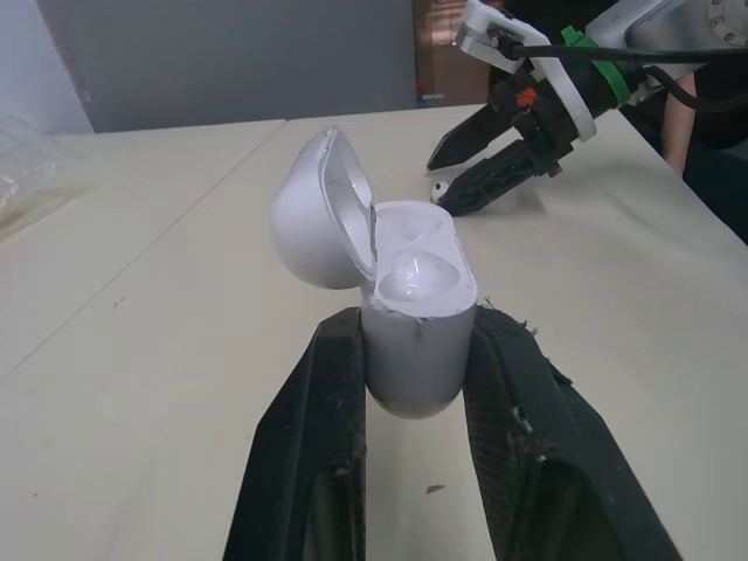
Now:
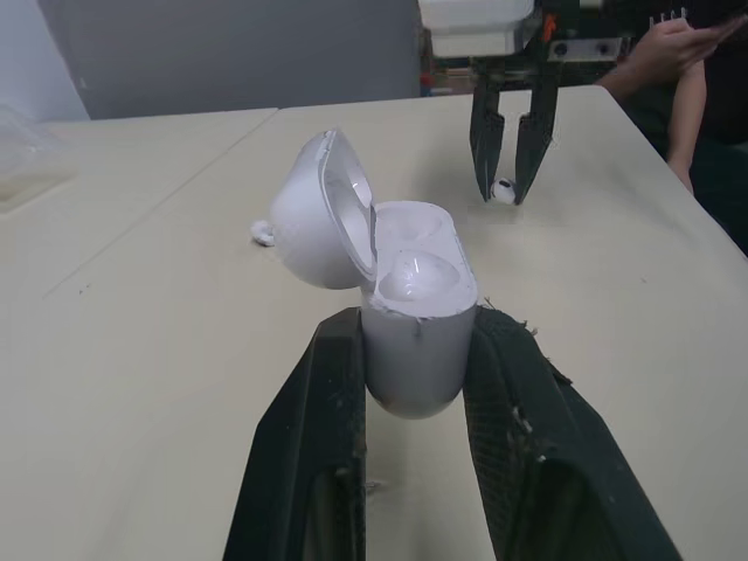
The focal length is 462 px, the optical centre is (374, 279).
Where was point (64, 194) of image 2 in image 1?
[82, 208]
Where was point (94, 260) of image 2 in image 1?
[121, 273]
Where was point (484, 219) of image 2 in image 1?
[500, 226]
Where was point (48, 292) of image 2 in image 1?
[80, 306]
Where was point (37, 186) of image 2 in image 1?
[53, 200]
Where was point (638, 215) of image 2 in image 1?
[647, 220]
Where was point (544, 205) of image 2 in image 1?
[556, 211]
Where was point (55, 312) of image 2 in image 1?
[90, 325]
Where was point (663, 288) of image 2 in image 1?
[676, 289]
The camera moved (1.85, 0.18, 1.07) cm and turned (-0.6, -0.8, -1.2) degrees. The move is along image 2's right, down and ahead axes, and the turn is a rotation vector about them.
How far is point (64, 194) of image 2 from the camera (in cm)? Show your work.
Same point in image 1: (82, 208)
Lens distortion: small
With the camera's turn undone = (82, 208) rotated by (0.6, 0.8, 1.2) degrees = (92, 198)
Disparity in x = 92 − 64 = 28 px
Pixels from centre = 92 − 374 = -282 px
Depth = (focal length × move right − pixels from centre × move ahead) ÷ disparity = (462 × 1.85 − (-282) × 1.07) ÷ 28 = (854.7 − (-301.74)) ÷ 28 = 1156.44 ÷ 28 = 41.3 cm
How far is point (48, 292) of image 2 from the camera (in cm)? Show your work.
Same point in image 1: (80, 306)
Lens distortion: small
With the camera's turn undone = (80, 306) rotated by (0.6, 0.8, 1.2) degrees = (89, 295)
Disparity in x = 89 − 48 = 41 px
Pixels from centre = 89 − 374 = -285 px
Depth = (focal length × move right − pixels from centre × move ahead) ÷ disparity = (462 × 1.85 − (-285) × 1.07) ÷ 41 = (854.7 − (-304.95)) ÷ 41 = 1159.65 ÷ 41 = 28.3 cm
